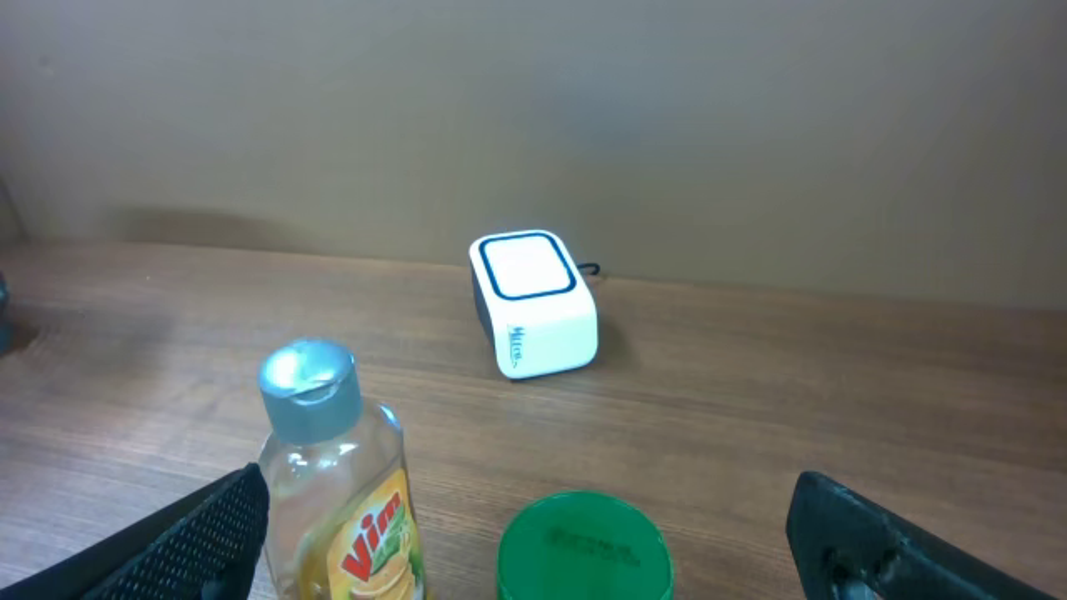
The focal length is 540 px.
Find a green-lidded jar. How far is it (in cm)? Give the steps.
Position in the image: (584, 549)
Edge pixels: (500, 545), (666, 545)
Size in the image = 666 - 500 = 166 px
True size ≈ 6.3 cm
Depth = focal length · true size / size in the image = 540 · 6.3 / 166 = 20.5 cm
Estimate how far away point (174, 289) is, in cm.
65.1
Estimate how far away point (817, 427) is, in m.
0.390
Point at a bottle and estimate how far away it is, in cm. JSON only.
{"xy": [342, 549], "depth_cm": 19.2}
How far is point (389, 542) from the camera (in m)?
0.206
